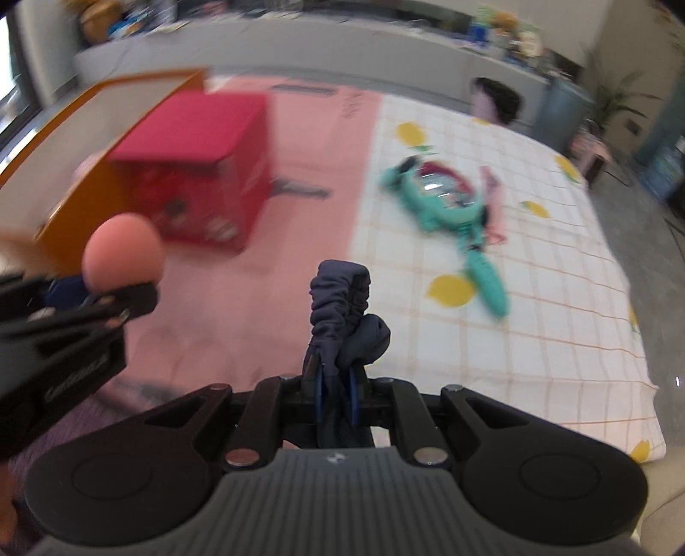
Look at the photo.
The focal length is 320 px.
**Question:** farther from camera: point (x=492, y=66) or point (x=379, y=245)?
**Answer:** Point (x=492, y=66)

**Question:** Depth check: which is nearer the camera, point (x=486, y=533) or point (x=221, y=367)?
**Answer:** Point (x=486, y=533)

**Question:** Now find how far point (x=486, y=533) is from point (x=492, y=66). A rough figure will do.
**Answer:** 182 centimetres

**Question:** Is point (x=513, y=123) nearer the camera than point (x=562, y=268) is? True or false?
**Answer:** False

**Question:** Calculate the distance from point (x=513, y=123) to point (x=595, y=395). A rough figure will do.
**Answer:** 168 centimetres

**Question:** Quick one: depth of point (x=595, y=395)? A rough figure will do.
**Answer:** 26 centimetres

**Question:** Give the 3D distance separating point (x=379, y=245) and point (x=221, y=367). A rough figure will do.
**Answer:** 20 centimetres

